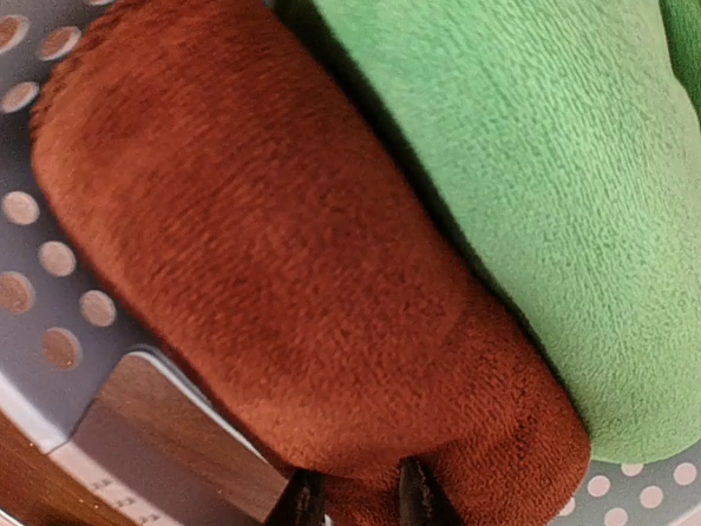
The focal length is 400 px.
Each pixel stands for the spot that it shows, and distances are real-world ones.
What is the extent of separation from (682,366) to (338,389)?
0.085 meters

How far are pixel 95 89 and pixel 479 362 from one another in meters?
0.087

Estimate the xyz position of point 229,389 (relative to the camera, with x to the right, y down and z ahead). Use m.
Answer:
(-0.023, 0.024, 0.072)

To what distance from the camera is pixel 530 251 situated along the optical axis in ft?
0.231

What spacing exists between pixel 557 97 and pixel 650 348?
0.062 m

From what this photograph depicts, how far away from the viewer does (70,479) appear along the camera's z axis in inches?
7.34

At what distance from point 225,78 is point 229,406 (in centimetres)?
6.1

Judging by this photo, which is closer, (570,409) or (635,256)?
(635,256)

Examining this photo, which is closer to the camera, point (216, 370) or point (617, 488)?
point (216, 370)

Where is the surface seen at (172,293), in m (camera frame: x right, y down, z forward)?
(-0.030, 0.005, 0.062)

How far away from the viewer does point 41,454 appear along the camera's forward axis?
17.8 cm

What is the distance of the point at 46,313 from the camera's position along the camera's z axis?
0.063m

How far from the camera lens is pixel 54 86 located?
0.055 m

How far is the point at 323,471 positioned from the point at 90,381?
0.054m

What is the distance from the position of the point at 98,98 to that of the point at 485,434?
0.099 metres

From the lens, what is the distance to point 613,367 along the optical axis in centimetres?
7.8

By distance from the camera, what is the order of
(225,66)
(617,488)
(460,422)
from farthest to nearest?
(617,488) → (460,422) → (225,66)

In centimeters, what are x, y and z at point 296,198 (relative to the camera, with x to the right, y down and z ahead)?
(-0.8, -1.0, 6.1)

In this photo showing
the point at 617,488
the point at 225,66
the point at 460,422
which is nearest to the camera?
the point at 225,66

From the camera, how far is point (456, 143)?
0.064 metres

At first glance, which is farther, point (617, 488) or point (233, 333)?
point (617, 488)

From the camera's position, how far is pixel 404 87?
0.061m

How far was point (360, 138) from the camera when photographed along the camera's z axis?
0.212 ft
